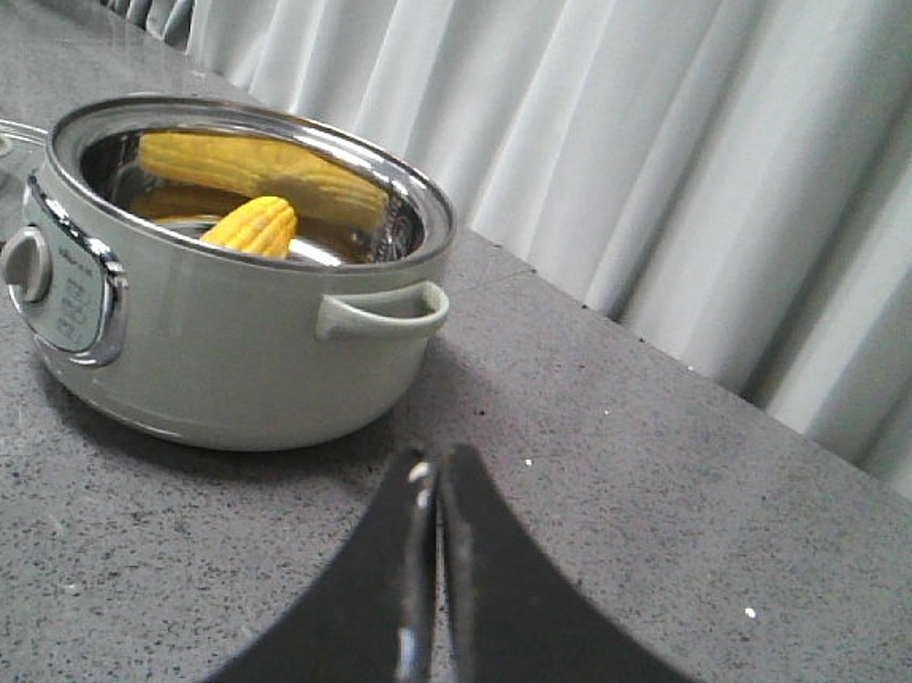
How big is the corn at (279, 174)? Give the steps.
Actual span ≈ 16.1 cm
Opposite edges: (143, 135), (385, 205)
Span in pixels = √((385 − 143)² + (205 − 135)²) = 252 px
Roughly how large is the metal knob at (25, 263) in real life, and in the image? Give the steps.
Actual span ≈ 3.6 cm
Opposite edges: (15, 233), (37, 299)
Span in pixels = √((37 − 15)² + (299 − 233)²) = 70 px
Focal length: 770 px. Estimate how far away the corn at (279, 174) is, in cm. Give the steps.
Depth = focal length × actual span ÷ span in pixels = 770 × 16.1 ÷ 252 = 49.2 cm
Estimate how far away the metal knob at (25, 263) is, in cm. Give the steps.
Depth = focal length × actual span ÷ span in pixels = 770 × 3.6 ÷ 70 = 39.6 cm
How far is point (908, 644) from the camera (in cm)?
47.0
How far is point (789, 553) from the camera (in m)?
0.515
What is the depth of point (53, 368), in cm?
41.2
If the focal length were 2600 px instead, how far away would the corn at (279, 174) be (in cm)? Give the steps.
Depth = focal length × actual span ÷ span in pixels = 2600 × 16.1 ÷ 252 = 166.1 cm
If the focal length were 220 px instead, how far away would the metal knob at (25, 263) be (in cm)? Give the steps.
Depth = focal length × actual span ÷ span in pixels = 220 × 3.6 ÷ 70 = 11.3 cm
